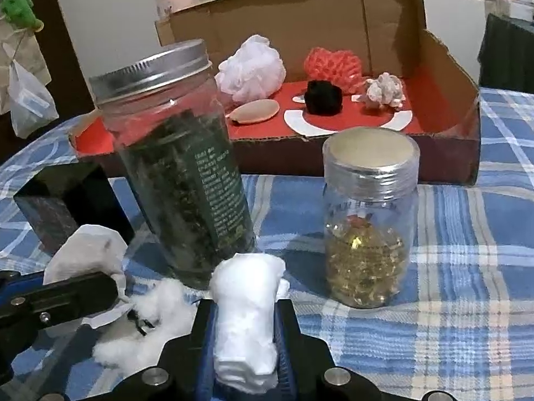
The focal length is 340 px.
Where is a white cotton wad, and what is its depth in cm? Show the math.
Pixel: (246, 286)
Endpoints: (236, 389), (252, 253)
Size in the image = √((252 − 236)² + (389 − 253)²) = 137 px
Actual size ≈ 4.9 cm
Depth = focal length × actual size / size in the image = 340 × 4.9 / 137 = 12.2 cm
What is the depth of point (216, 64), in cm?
47.1
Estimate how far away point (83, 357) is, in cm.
16.9
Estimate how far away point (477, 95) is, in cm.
16.6
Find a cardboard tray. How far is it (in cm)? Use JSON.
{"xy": [376, 19], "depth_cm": 35.7}
